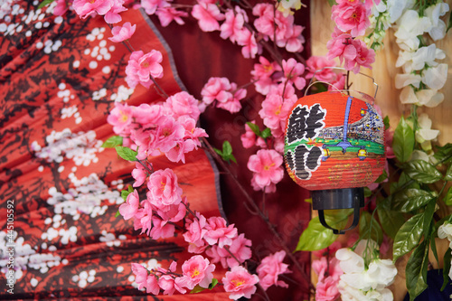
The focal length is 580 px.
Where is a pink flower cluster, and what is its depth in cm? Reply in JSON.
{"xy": [159, 127], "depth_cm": 66.9}
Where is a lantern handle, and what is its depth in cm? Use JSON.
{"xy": [335, 88], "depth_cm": 72.8}
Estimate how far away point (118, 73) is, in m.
0.926
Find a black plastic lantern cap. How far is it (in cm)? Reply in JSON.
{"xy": [338, 203], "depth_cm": 73.1}
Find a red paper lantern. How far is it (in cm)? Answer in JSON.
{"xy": [334, 149], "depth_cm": 69.6}
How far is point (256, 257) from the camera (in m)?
0.906
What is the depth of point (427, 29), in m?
0.782
